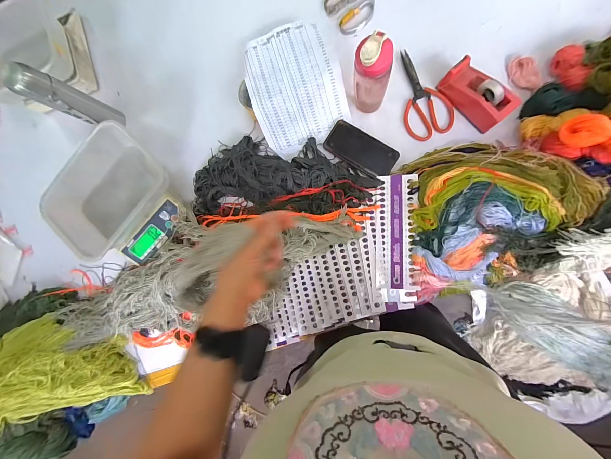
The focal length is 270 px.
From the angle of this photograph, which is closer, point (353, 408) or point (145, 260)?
point (353, 408)

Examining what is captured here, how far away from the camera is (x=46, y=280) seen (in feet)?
2.531

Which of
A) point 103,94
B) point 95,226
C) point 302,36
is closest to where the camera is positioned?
point 302,36

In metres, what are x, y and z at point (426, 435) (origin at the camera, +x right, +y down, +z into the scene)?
(0.084, 0.143, 0.185)

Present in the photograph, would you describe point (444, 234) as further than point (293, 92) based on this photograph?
No

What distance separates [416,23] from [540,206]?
48.9cm

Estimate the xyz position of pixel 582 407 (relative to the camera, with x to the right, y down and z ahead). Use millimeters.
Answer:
(1135, 726, 1095)

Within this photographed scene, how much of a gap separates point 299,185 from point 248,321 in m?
0.337

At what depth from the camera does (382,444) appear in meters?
0.187

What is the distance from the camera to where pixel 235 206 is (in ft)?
2.211

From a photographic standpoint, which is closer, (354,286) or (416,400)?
(416,400)

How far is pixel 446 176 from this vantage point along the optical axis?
54.0 centimetres

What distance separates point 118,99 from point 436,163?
2.718 ft

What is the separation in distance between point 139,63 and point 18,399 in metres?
0.866

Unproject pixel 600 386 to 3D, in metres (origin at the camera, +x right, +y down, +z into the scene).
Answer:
(1.167, 0.620, 1.056)

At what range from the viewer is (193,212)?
0.659 meters

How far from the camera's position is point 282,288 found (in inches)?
24.24

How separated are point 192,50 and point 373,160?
570 mm

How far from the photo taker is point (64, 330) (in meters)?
0.667

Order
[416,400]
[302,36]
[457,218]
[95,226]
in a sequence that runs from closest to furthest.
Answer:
[416,400]
[457,218]
[302,36]
[95,226]

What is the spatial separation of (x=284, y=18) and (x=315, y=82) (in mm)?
261

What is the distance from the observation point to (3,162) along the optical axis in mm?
798

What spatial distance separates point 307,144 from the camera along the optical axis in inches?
25.43
